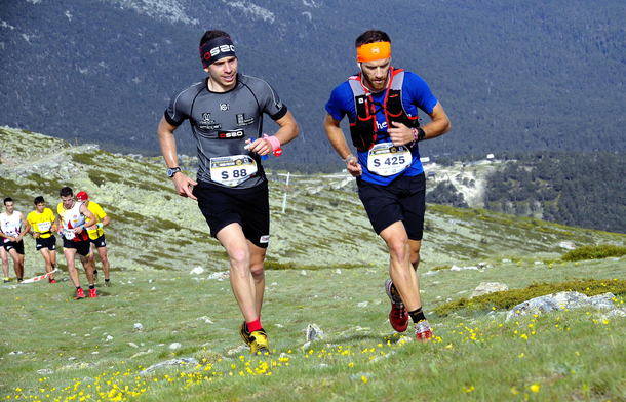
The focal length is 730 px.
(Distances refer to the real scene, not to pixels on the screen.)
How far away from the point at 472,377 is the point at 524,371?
0.44 metres

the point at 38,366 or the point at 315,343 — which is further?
the point at 38,366

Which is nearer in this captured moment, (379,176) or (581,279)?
(379,176)

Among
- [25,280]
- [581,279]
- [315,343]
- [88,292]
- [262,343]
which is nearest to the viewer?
[262,343]

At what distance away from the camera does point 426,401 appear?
5.98 meters

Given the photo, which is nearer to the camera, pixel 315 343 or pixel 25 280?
pixel 315 343

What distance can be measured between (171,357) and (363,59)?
7.92 metres

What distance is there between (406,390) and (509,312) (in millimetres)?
7604

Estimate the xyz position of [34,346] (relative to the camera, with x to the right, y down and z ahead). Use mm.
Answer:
(-7088, 3694, 18469)

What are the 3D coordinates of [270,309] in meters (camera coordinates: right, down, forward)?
(-1.38, 3.50, 23.47)

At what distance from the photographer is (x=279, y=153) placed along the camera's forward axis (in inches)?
412

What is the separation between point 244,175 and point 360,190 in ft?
5.72

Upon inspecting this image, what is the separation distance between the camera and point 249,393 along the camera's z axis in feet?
24.0

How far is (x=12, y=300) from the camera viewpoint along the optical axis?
26.8m

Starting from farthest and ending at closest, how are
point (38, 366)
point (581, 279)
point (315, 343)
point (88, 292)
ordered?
1. point (88, 292)
2. point (581, 279)
3. point (38, 366)
4. point (315, 343)

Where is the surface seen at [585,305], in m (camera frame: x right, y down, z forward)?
(4.50, 1.72, 11.99)

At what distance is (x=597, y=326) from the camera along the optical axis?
8227mm

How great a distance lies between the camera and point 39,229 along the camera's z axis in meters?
29.3

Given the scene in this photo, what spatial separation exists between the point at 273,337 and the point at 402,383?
36.4 feet

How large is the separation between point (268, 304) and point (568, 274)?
10448mm

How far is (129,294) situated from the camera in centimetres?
2775

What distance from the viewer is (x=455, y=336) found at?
9.88 meters

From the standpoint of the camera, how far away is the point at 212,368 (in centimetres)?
988
